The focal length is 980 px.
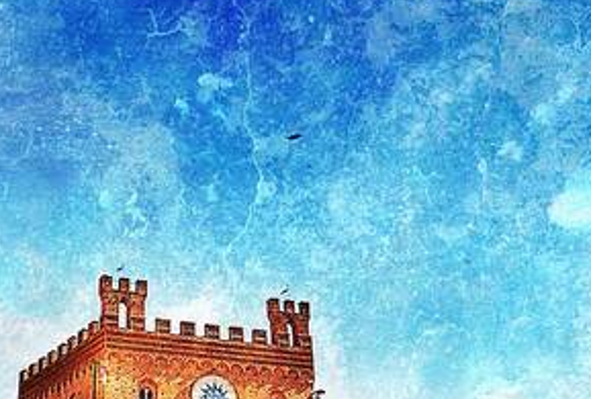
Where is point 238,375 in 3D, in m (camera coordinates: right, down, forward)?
(-2.98, 9.10, 50.57)

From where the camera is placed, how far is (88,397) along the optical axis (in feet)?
156

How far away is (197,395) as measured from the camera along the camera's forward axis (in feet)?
161

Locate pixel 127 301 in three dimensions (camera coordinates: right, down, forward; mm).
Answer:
(-8493, 5176, 49268)

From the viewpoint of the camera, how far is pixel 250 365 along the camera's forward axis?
5111 cm

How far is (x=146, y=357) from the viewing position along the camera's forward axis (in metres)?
48.5

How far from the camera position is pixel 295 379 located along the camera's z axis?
170ft

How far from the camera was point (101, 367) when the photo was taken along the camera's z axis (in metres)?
47.2

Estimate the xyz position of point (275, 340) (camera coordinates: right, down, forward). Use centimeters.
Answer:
(-112, 763, 5286)

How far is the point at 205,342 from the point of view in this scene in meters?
50.3

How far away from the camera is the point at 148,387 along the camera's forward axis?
48.0 metres

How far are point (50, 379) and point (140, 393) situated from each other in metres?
7.37

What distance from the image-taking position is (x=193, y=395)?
49.0 metres

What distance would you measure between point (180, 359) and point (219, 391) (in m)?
2.62
